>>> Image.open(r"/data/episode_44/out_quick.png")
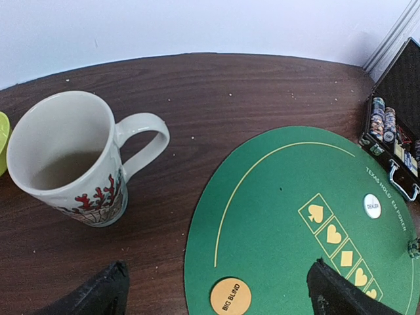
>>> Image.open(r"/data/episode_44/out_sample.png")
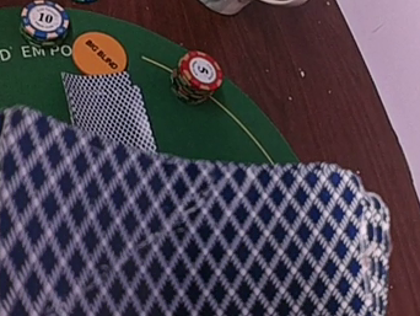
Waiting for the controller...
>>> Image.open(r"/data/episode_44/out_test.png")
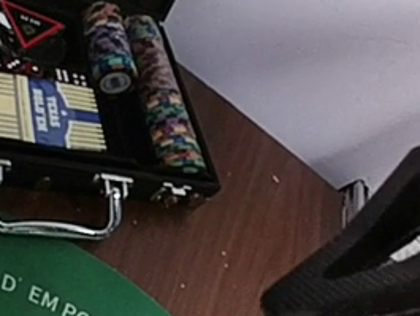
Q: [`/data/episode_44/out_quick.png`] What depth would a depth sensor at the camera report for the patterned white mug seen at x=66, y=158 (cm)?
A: 19.5 cm
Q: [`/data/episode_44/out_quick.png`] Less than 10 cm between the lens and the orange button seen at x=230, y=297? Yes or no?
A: no
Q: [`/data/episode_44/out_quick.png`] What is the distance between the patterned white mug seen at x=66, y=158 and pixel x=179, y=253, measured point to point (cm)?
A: 16.5 cm
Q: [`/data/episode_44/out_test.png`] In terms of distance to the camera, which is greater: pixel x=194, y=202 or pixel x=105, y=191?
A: pixel x=194, y=202
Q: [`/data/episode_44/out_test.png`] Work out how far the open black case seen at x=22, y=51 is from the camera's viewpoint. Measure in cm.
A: 39.9 cm
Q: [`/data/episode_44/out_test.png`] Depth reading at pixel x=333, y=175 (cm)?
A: 67.9 cm
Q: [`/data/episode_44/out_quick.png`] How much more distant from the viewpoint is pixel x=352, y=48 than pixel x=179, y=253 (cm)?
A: 31.3 cm
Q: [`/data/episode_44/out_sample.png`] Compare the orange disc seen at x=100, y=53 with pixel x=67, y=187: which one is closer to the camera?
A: pixel x=67, y=187
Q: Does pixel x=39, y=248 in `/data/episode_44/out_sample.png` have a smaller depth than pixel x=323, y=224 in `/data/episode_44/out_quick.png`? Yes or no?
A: yes
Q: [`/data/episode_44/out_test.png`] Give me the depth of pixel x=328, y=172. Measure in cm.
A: 67.9 cm
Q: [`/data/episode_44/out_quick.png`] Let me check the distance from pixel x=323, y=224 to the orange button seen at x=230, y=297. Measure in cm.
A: 17.4 cm
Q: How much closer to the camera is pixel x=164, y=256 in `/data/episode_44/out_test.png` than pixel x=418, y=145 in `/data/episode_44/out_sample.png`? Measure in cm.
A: 16.0 cm
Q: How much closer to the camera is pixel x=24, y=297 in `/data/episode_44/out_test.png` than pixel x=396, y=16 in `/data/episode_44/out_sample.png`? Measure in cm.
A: 28.1 cm
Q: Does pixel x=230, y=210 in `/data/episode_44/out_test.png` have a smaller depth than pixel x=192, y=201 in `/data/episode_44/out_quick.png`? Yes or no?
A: no
